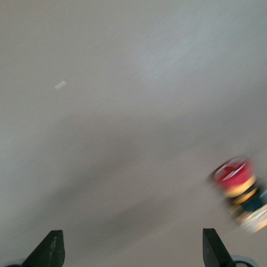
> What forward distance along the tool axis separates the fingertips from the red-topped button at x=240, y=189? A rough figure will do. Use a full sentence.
Measured along the approach axis, the fingertips are short of the red-topped button at x=240, y=189 by 86 millimeters.
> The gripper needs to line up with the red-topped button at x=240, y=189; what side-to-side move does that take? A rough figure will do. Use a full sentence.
The lateral shift required before the jaws line up with the red-topped button at x=240, y=189 is 109 millimeters to the right.
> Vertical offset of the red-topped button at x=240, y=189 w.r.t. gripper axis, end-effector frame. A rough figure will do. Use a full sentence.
The vertical component of the red-topped button at x=240, y=189's offset from the gripper axis, in the wrist image, is 5 millimeters up.
